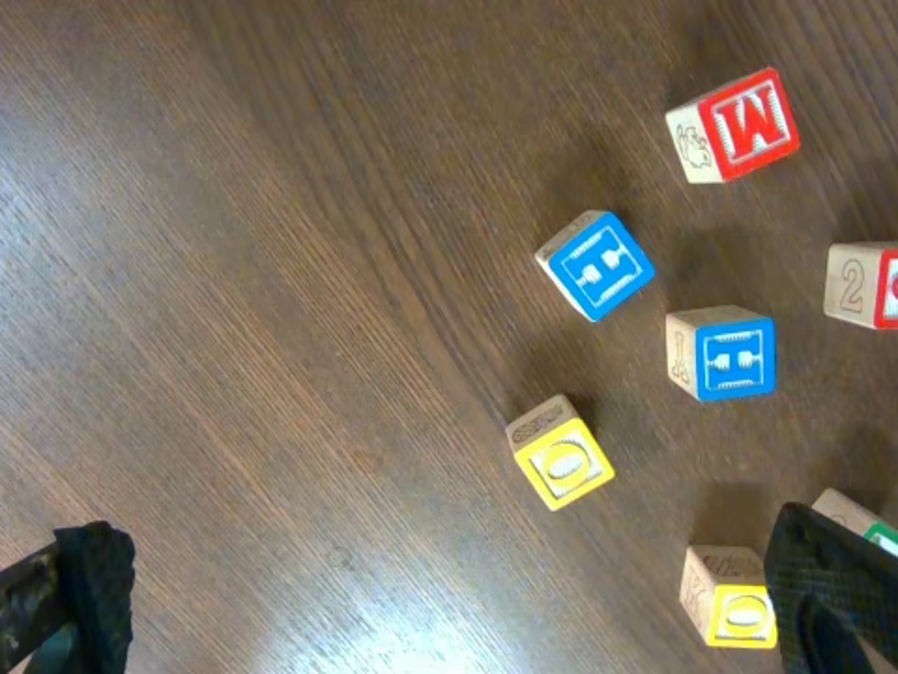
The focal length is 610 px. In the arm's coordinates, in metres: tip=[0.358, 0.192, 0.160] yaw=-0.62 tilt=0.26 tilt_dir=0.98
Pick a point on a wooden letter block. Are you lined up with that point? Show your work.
Wooden letter block: pixel (889, 279)
Spot straight below the gripper: (431, 338)
Gap right in the picture ~ 0.169 m
Gap up in the picture ~ 0.031 m
Picture right, in the arm's axes = (cos(yaw), sin(yaw)) = (cos(-0.62), sin(-0.62)) = (0.814, -0.581)
Picture up, in the arm's axes = (-sin(yaw), cos(yaw)) = (0.581, 0.814)
Move = gap right * picture right + gap up * picture up = 0.169 * (0.814, -0.581) + 0.031 * (0.581, 0.814) = (0.156, -0.073) m
New position = tip + move = (0.358, 0.192) + (0.156, -0.073) = (0.514, 0.119) m
Length of the move = sqrt(0.156**2 + (-0.073)**2) = 0.172 m
Lined up (within 0.02 m)? 0.172 >= 0.02, so no
